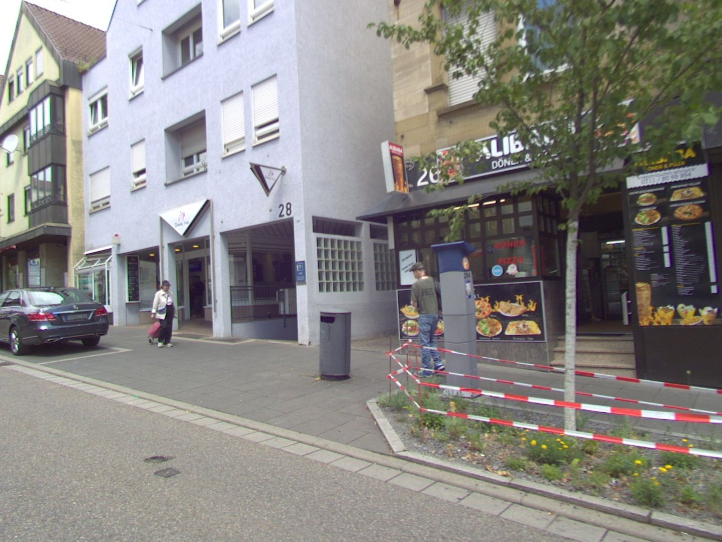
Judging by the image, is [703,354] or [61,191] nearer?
[703,354]

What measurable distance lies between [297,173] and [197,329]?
6436 millimetres

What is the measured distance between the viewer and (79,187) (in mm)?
18910

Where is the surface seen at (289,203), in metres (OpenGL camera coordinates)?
(-1.63, 1.50, -11.29)

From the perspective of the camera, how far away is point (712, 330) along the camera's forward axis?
22.5ft

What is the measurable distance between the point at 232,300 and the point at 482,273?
21.4 ft

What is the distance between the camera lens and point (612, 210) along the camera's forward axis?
1213 centimetres

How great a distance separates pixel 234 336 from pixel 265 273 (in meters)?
8.52

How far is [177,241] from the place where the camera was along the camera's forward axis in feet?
46.2

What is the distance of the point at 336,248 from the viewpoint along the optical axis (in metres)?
11.9

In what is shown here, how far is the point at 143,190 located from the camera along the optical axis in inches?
600

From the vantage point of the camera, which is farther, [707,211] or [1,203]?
[1,203]

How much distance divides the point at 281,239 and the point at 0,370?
963cm

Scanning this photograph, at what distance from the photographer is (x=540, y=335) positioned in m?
8.10

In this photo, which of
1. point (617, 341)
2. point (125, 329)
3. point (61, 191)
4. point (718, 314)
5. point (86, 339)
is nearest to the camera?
point (718, 314)

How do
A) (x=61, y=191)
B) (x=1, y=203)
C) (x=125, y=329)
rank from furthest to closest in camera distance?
(x=1, y=203) → (x=61, y=191) → (x=125, y=329)

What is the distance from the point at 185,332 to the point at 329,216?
19.7ft

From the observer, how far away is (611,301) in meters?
11.9

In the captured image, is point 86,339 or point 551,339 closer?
point 551,339

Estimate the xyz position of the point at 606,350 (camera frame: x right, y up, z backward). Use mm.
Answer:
(3606, -1135, -7848)

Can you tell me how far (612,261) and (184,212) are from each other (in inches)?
424

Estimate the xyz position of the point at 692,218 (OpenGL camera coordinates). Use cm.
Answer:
(429, 67, -701)

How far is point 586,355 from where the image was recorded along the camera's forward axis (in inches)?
317
